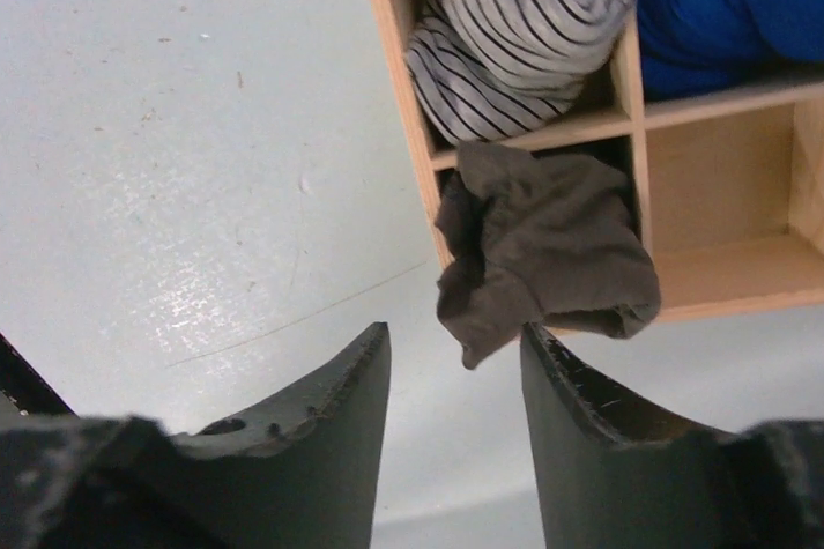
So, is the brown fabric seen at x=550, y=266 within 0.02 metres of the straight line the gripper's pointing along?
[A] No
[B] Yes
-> [A]
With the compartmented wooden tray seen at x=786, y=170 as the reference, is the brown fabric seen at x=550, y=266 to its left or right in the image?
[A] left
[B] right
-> [A]
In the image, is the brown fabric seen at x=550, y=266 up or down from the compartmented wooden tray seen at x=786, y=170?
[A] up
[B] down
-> [B]
